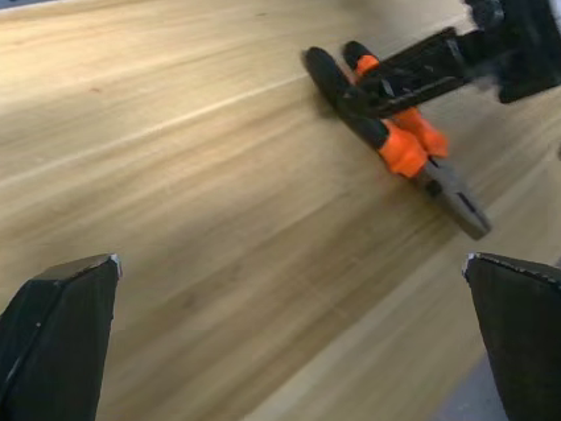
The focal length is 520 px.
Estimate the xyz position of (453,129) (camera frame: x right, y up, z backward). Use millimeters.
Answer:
(121, 56, -374)

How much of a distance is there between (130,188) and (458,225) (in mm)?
193

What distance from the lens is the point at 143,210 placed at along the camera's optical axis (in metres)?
0.23

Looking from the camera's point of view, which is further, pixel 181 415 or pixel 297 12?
pixel 297 12

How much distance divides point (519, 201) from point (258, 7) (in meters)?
0.22

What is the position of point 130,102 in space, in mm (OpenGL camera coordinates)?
(-77, 56, -265)

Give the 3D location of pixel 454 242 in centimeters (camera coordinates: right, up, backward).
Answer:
(10.2, -1.9, -31.1)

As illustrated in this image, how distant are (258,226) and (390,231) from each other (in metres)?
0.08

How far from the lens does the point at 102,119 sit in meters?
0.25

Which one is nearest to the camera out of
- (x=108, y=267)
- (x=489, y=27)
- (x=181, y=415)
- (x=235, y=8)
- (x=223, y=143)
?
(x=108, y=267)

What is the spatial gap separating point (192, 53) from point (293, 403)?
0.20 metres

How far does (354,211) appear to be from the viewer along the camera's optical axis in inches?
11.43

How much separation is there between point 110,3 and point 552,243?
1.031 feet

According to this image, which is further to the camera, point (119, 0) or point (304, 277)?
point (119, 0)

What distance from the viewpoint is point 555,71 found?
0.24 meters

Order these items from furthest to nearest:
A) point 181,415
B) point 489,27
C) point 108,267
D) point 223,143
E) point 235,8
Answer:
1. point 235,8
2. point 223,143
3. point 489,27
4. point 181,415
5. point 108,267

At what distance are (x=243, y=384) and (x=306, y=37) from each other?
0.803 feet

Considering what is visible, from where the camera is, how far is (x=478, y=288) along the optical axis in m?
0.10

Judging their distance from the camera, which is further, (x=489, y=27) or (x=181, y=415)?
(x=489, y=27)

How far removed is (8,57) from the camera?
0.25m

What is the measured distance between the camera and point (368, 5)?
423 mm

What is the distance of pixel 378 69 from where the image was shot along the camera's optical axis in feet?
0.97

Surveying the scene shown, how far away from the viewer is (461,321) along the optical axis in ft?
0.92
